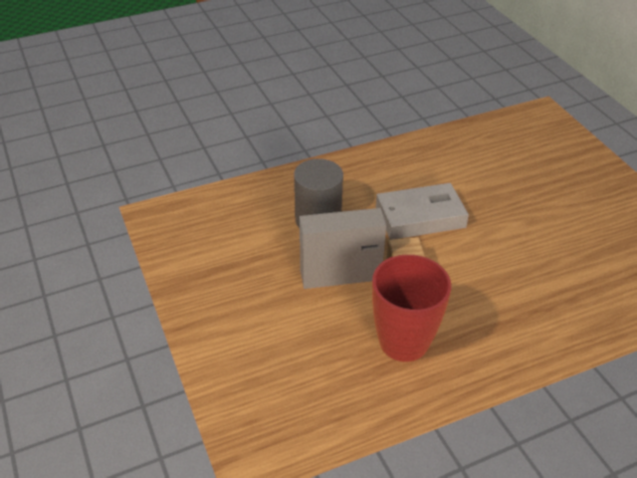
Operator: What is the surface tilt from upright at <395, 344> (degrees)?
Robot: 10 degrees
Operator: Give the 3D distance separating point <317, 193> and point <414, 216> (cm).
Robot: 12.1cm
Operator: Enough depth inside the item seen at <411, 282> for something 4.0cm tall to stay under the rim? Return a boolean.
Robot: true
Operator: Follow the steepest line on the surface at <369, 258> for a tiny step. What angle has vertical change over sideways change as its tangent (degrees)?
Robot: 90 degrees
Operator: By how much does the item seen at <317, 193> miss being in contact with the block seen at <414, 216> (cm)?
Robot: 4.5cm
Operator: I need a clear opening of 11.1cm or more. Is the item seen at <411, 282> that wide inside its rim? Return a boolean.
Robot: false
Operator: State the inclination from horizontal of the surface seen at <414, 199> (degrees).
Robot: 0 degrees
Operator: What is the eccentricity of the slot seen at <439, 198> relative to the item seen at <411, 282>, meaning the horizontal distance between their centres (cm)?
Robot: 20.8cm
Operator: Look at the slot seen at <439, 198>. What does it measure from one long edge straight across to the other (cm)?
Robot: 1.3cm
